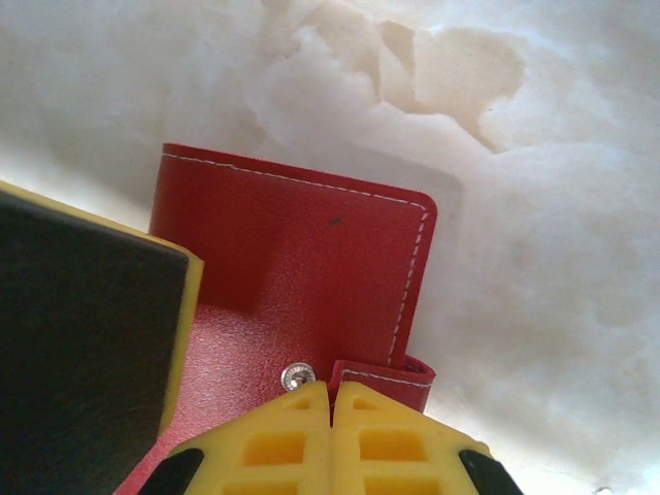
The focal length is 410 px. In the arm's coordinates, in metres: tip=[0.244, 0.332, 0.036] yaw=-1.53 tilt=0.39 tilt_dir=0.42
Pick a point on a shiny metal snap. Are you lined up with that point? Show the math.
Shiny metal snap: at (299, 373)
Where the gripper would land: (338, 387)
Offset right in the image ≈ -0.010 m
Offset up in the image ≈ 0.002 m
Image right, in the arm's axes = (cos(yaw), sin(yaw)) = (cos(-1.53), sin(-1.53)) = (0.041, -0.999)
Image up, in the arm's axes = (-sin(yaw), cos(yaw)) = (0.999, 0.041)
Move = offset right × image right + offset up × image up = -0.010 × (0.041, -0.999) + 0.002 × (0.999, 0.041) = (0.002, 0.010) m
Target = tip + move = (0.244, 0.332) + (0.002, 0.010) = (0.246, 0.342) m
Distance to move = √(0.002² + 0.010²) = 0.010 m
Lined up (within 0.02 m)? 0.010 < 0.02, so yes
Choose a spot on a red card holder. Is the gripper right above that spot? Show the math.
Red card holder: at (315, 255)
Where the gripper would land: (338, 387)
Offset right in the image ≈ -0.006 m
Offset up in the image ≈ 0.033 m
Image right, in the arm's axes = (cos(yaw), sin(yaw)) = (cos(-1.53), sin(-1.53)) = (0.041, -0.999)
Image up, in the arm's axes = (-sin(yaw), cos(yaw)) = (0.999, 0.041)
Move = offset right × image right + offset up × image up = -0.006 × (0.041, -0.999) + 0.033 × (0.999, 0.041) = (0.033, 0.007) m
Target = tip + move = (0.244, 0.332) + (0.033, 0.007) = (0.277, 0.339) m
Distance to move = √(0.033² + 0.007²) = 0.034 m
Lined up (within 0.02 m)? 0.034 ≥ 0.02, so no
